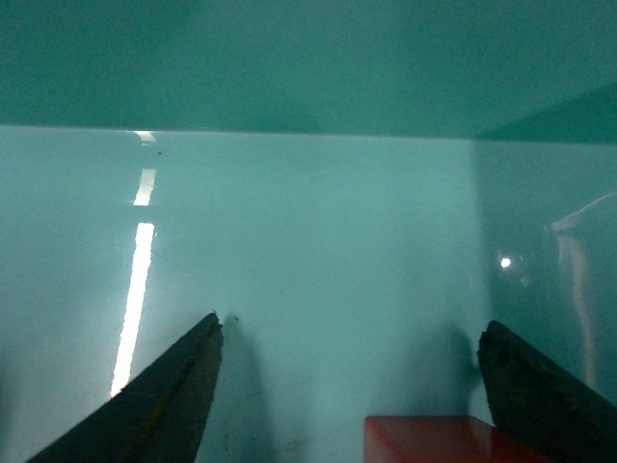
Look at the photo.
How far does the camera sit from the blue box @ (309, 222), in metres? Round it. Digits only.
0.11
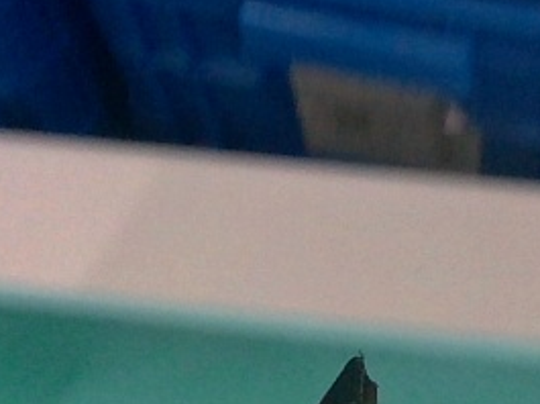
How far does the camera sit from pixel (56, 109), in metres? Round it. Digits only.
0.46
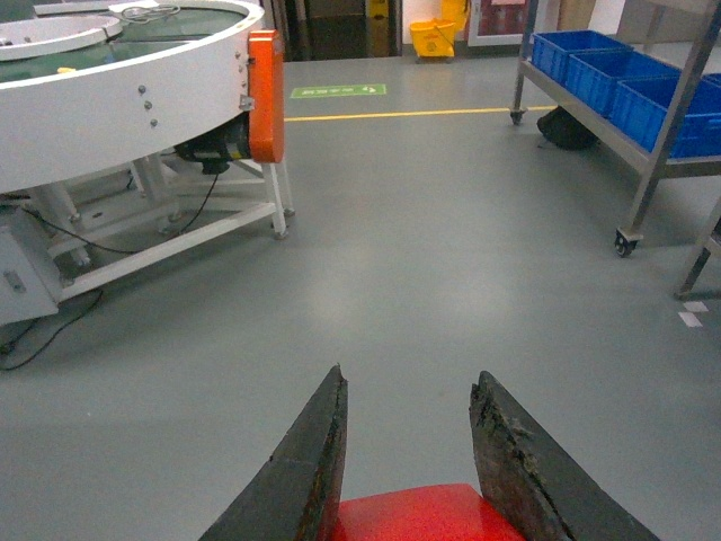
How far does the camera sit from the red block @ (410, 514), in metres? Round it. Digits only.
0.08
